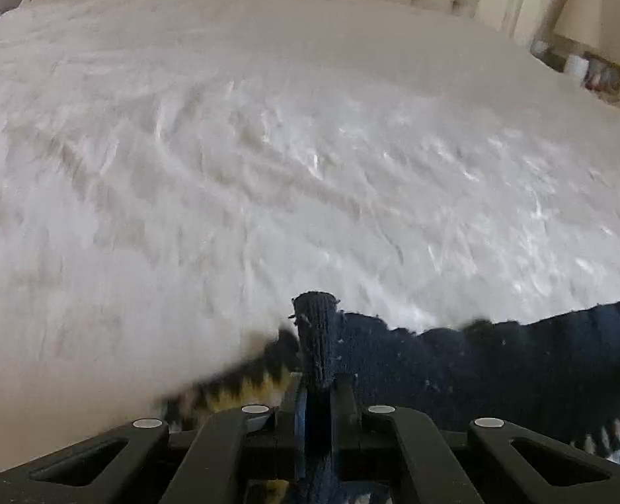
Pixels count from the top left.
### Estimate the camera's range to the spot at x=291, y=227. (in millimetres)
About 487 mm

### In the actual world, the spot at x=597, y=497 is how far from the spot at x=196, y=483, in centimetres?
About 6.4 cm

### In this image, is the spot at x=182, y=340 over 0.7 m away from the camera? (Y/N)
N

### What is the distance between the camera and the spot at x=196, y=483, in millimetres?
About 71 mm

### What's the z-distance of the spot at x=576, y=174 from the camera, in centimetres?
About 69.7 cm

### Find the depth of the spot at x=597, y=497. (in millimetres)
About 60 mm

